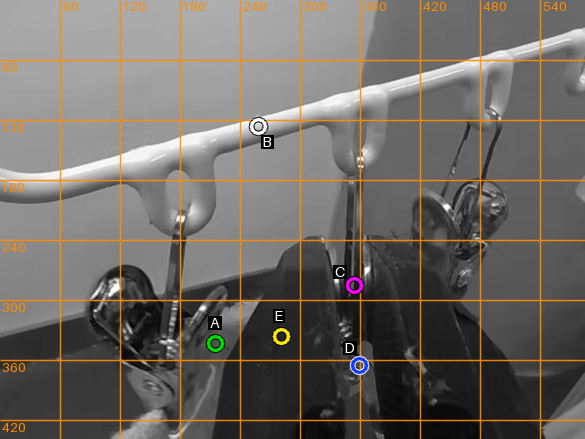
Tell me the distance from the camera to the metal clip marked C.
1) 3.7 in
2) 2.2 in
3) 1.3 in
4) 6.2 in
1
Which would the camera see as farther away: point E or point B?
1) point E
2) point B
2
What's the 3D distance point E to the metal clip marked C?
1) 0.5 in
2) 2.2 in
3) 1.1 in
3
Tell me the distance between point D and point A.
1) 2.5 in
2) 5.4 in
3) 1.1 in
3
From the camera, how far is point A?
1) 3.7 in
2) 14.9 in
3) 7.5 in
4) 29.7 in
1
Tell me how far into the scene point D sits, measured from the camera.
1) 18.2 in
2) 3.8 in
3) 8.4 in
2
